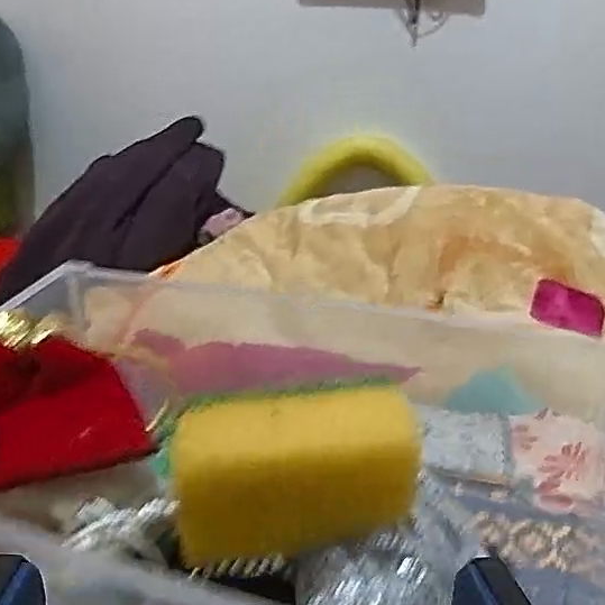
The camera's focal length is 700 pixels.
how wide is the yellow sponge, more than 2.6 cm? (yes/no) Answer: yes
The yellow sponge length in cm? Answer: 6.4 cm
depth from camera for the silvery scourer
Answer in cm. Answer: 16.9 cm
